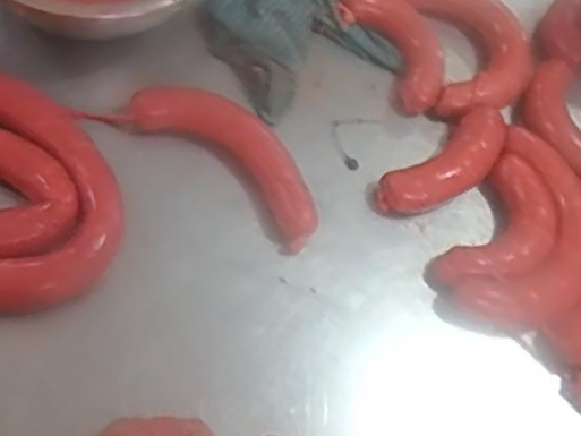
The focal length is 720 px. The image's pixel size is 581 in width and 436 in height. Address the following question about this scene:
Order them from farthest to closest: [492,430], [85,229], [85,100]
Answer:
[85,100] → [492,430] → [85,229]

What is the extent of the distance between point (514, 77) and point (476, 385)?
313 millimetres

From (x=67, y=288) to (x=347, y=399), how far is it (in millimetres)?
247

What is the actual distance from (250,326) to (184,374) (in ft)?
0.231

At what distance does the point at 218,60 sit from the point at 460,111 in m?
0.250

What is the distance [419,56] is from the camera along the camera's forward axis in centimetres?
74.4

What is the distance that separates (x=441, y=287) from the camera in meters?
0.681

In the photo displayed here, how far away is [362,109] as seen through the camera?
0.761m

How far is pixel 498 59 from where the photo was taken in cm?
78.9

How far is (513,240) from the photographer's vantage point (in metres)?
0.700

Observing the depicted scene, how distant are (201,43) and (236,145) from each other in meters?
0.139

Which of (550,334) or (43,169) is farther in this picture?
(550,334)

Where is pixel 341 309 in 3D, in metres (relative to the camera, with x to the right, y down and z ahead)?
(0.040, 0.077, 0.661)

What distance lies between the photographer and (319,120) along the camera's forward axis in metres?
0.736

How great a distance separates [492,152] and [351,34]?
0.187 metres

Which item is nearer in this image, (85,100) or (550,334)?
(550,334)

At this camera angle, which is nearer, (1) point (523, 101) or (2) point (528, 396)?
(2) point (528, 396)

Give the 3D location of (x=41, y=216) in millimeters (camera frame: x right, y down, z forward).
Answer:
(-208, 1, 585)

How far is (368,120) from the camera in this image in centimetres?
75.9

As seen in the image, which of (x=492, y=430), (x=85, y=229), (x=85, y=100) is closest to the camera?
(x=85, y=229)

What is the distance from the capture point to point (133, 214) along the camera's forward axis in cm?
65.0

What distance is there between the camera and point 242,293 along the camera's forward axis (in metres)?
0.642

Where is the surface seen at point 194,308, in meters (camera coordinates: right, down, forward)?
(-0.083, 0.076, 0.626)
